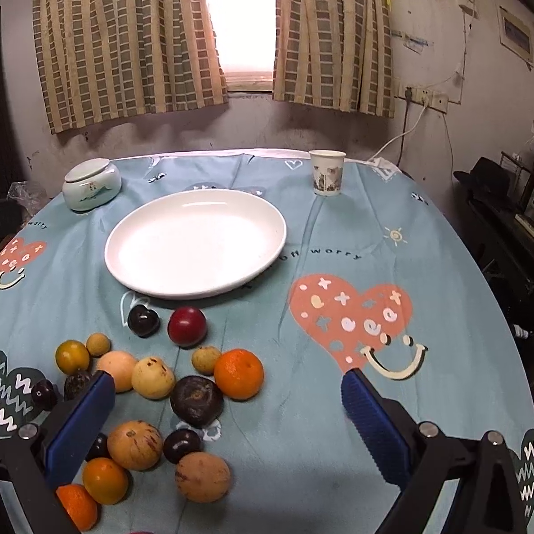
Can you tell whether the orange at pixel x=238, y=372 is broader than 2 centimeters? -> Yes
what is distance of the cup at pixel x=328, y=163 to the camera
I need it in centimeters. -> Approximately 44.0 centimeters
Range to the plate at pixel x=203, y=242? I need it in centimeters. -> Approximately 39.8 centimeters
